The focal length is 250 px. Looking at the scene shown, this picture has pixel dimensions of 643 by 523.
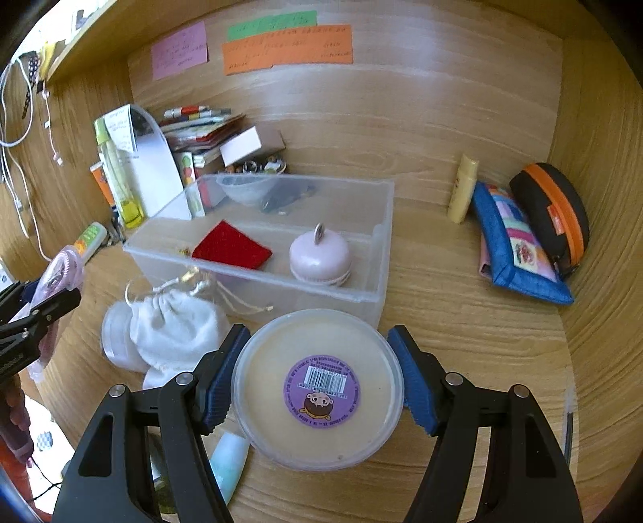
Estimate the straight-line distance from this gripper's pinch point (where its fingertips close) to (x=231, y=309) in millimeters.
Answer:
119

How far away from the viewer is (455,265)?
267 millimetres

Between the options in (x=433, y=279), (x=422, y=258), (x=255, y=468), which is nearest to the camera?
(x=255, y=468)

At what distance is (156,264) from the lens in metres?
0.198

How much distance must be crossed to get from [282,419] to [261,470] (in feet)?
0.358

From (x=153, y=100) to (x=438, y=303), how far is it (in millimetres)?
609

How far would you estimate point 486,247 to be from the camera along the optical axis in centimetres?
25.2

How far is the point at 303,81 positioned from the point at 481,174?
300mm

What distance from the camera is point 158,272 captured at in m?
0.210

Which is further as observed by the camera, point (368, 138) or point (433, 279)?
point (368, 138)

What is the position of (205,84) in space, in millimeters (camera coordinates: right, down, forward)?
(-194, -317, 311)

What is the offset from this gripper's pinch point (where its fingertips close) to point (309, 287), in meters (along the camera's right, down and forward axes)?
(-0.006, -0.024, 0.025)

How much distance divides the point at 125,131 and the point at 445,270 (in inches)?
17.72

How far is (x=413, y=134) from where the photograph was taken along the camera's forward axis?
0.302m

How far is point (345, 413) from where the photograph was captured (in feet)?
0.254

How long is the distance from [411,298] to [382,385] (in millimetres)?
171

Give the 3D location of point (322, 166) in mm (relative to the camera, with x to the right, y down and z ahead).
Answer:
(8, -162, 378)

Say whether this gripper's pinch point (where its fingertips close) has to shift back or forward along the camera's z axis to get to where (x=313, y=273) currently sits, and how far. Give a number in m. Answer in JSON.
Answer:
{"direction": "forward", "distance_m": 0.096}

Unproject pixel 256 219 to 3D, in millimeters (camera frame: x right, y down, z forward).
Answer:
(-86, -68, 339)

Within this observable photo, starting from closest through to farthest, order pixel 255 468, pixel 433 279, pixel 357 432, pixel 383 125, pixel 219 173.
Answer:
pixel 357 432 < pixel 255 468 < pixel 433 279 < pixel 383 125 < pixel 219 173

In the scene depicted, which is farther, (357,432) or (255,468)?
(255,468)

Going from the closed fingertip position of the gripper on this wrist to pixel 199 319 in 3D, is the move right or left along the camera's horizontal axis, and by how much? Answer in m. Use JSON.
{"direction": "left", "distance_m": 0.085}

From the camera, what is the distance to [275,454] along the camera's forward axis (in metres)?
0.067

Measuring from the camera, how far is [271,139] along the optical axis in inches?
12.97

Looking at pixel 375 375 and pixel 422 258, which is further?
pixel 422 258

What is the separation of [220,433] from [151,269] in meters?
0.169

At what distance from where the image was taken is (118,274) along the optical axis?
0.278m
